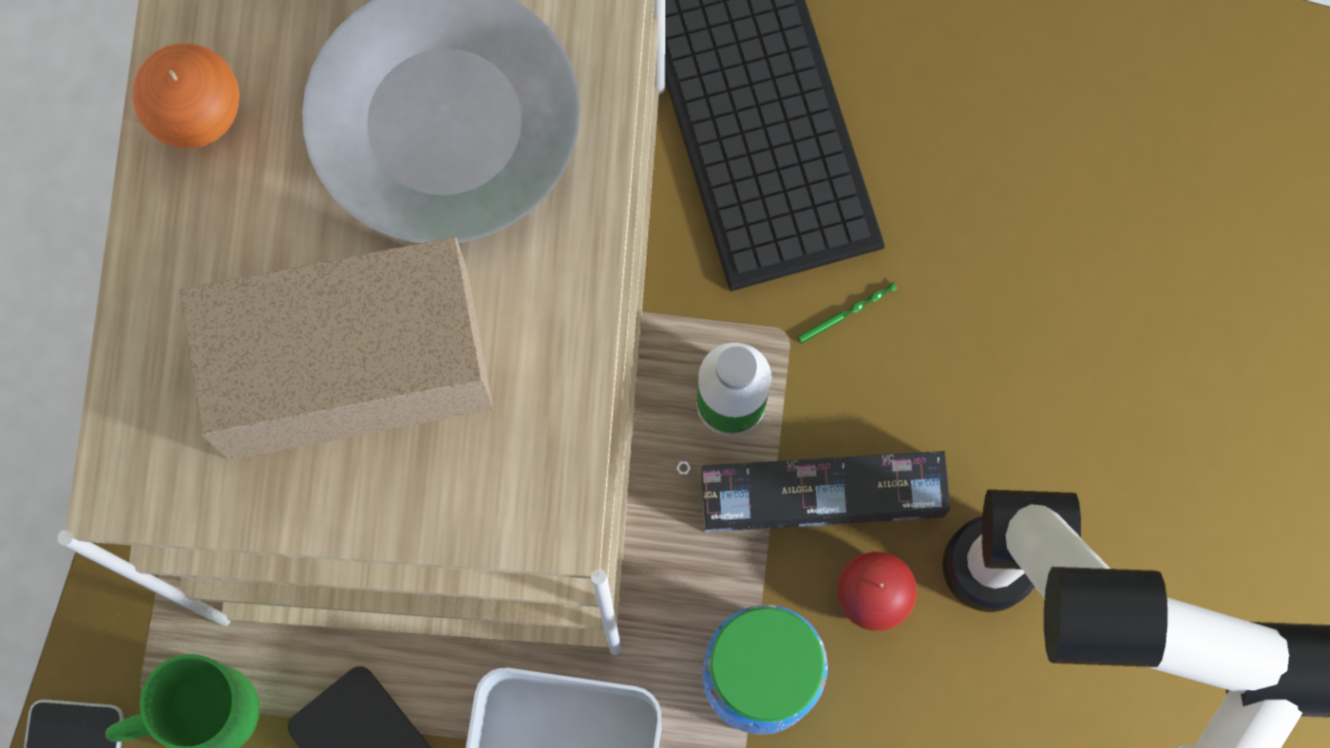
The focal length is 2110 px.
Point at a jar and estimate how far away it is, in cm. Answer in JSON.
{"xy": [764, 669], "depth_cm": 152.4}
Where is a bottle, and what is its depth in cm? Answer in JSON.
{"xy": [732, 389], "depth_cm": 156.6}
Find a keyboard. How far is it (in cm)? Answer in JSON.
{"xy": [766, 138], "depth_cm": 171.7}
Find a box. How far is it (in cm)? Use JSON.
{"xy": [825, 491], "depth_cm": 162.3}
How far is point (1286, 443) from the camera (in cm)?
167.6
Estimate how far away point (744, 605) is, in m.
1.647
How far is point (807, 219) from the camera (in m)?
1.698
